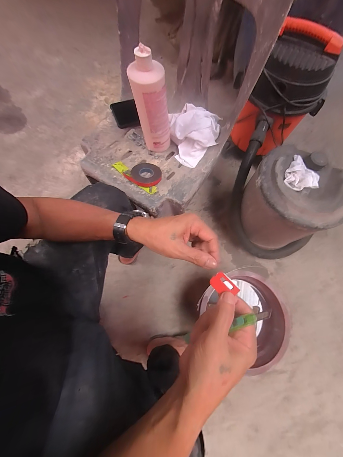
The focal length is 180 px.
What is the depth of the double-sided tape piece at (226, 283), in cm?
24.4
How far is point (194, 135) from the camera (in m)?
0.506
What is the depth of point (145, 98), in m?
0.430
